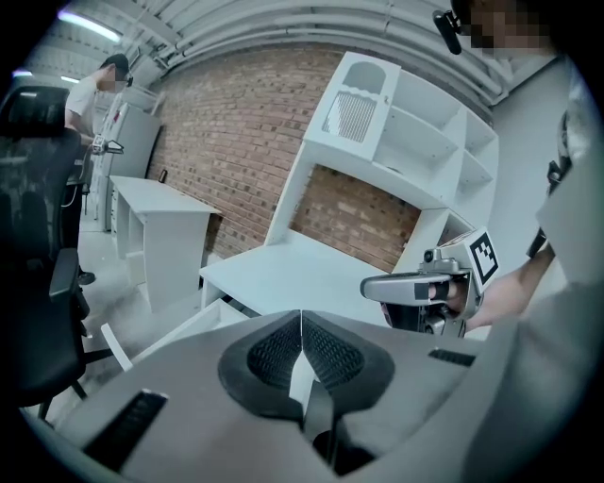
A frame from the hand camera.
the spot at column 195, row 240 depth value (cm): 89
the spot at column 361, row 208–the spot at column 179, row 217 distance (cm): 111
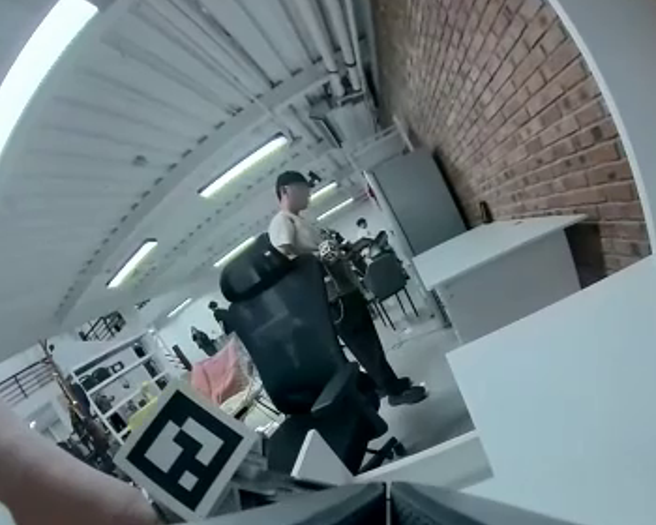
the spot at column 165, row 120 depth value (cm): 255
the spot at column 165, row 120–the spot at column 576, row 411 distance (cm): 327
